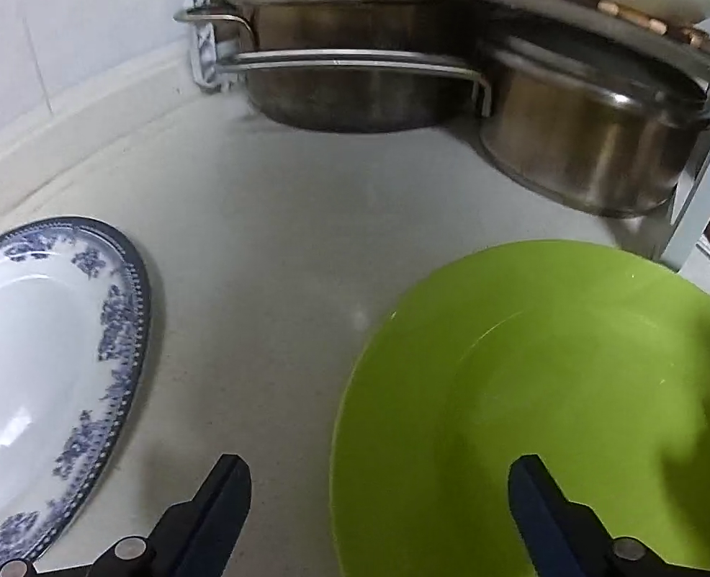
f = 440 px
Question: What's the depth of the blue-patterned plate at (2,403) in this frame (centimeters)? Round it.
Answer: 15 cm

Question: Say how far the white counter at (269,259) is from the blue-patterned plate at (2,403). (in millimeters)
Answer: 151 mm

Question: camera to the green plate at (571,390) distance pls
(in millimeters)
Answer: 156 mm

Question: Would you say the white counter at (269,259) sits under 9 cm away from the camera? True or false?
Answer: False

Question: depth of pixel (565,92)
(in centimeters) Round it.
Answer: 20 cm

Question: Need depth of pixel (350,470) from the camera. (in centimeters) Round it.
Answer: 12 cm

